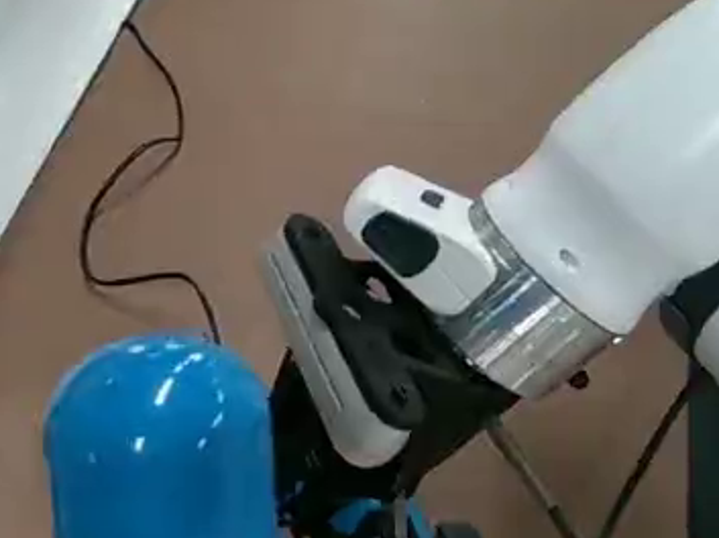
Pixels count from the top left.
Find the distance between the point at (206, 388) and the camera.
14.0cm.
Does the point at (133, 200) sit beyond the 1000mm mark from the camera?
no
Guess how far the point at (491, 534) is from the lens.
I'd say 50.9cm.
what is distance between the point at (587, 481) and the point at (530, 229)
The distance is about 26.8cm.
